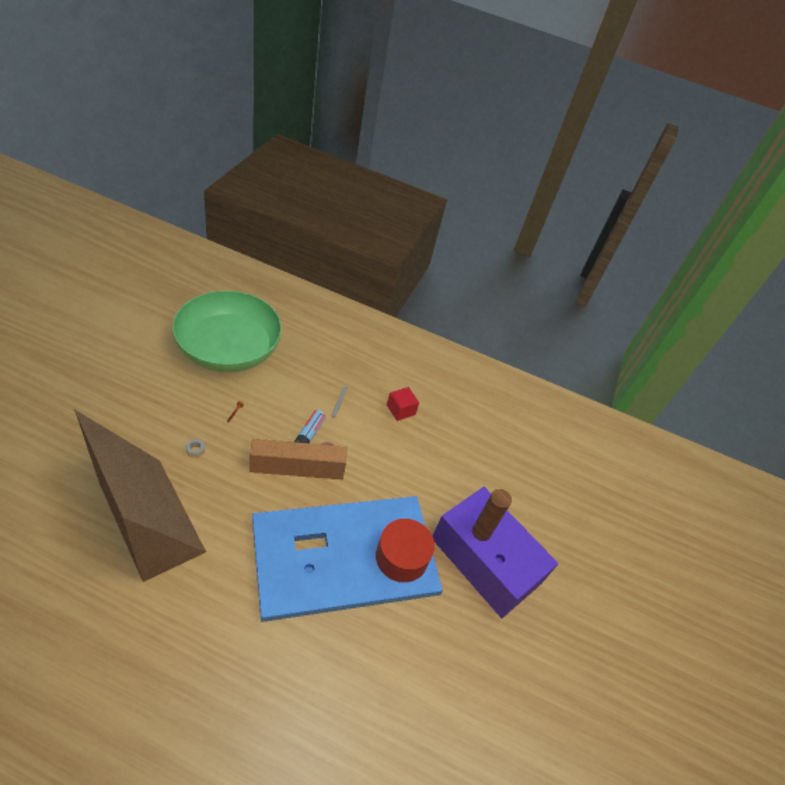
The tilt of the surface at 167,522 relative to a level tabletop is 63 degrees.
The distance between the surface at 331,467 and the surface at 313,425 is 0.059 m.
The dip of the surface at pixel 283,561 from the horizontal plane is 0 degrees.
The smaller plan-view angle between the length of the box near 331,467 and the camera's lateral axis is 1 degree.
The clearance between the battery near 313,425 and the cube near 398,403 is 0.073 m.
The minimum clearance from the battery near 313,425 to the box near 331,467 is 0.007 m.
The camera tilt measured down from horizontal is 48 degrees.
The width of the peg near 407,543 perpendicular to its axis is 0.049 m.
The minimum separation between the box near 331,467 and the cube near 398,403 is 0.083 m.
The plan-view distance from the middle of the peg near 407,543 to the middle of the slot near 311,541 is 0.084 m.
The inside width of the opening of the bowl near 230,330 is 0.114 m.
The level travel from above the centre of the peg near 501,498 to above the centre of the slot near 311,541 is 0.151 m.
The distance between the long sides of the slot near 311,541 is 0.014 m.
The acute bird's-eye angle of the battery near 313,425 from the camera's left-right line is 68 degrees.
